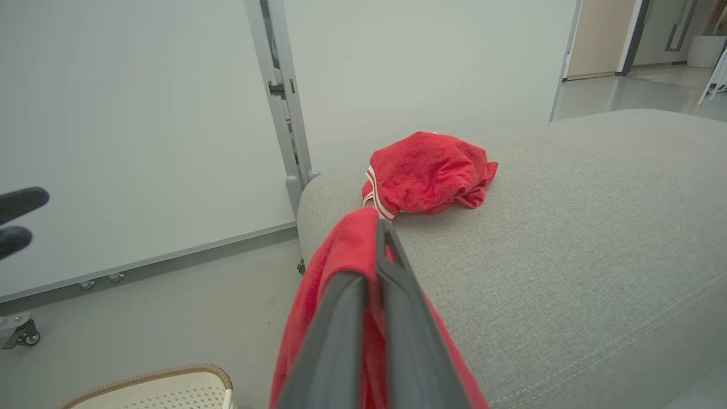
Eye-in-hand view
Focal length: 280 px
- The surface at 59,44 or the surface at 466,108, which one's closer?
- the surface at 59,44
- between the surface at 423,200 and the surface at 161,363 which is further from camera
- the surface at 161,363
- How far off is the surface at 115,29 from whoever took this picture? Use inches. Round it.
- about 22 inches
